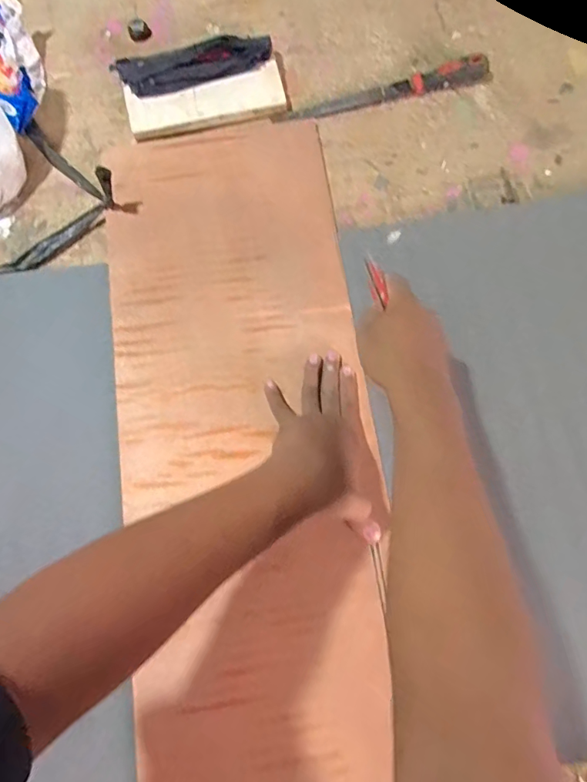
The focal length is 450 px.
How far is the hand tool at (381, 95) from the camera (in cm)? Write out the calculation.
Opposite edges: (273, 120), (490, 66)
Actual size parallel to the image plane ≈ 30.5 cm
Size in the image = sqrt((490 - 273)^2 + (120 - 66)^2) = 224 px
Distance = focal length * actual size / size in the image = 450 * 30.5 / 224 = 61.3 cm
